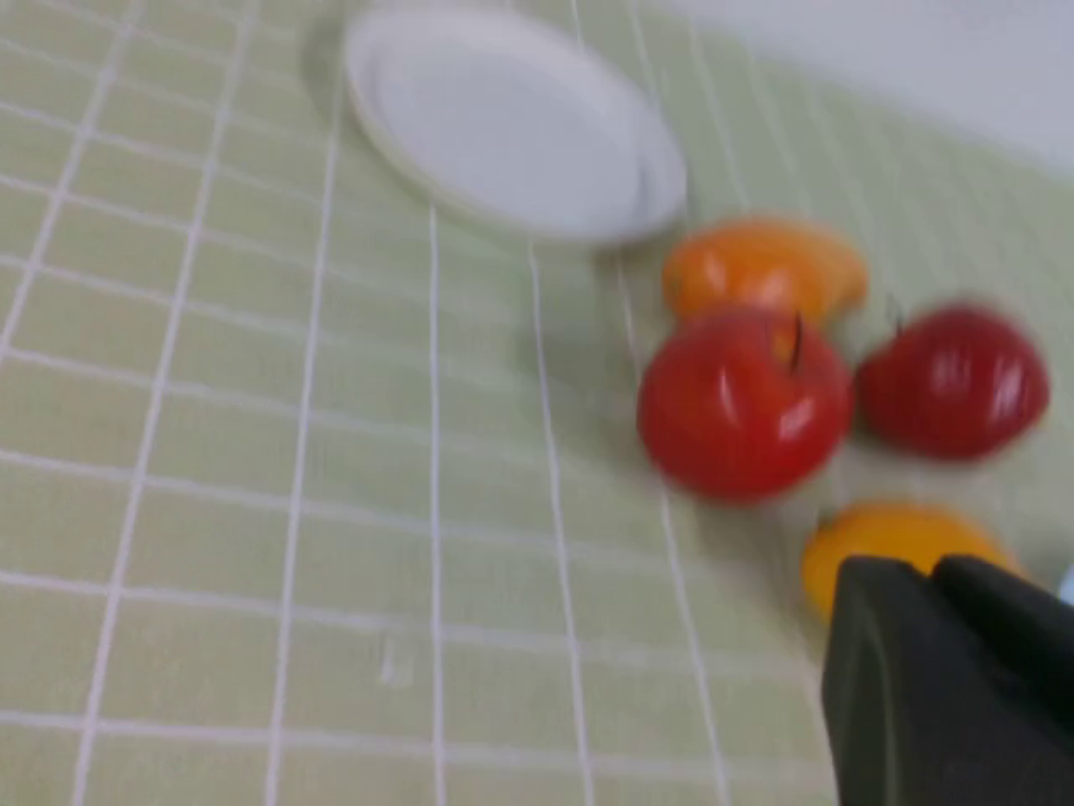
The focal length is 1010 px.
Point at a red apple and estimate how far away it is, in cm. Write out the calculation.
Location: (747, 395)
Edge pixels: (671, 475), (815, 332)
Size in pixels = sqrt((815 - 671)^2 + (475 - 332)^2) = 203 px
Physical size: about 7.8 cm
Depth = focal length * physical size / size in pixels = 1010 * 7.8 / 203 = 38.8 cm
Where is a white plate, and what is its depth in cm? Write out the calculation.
Location: (521, 130)
Edge pixels: (345, 57), (685, 187)
Size in pixels = sqrt((685 - 345)^2 + (187 - 57)^2) = 364 px
Physical size: about 18.4 cm
Depth = focal length * physical size / size in pixels = 1010 * 18.4 / 364 = 51.1 cm
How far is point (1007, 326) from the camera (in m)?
0.442
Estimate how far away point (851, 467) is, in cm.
45.6
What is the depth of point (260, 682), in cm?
28.9
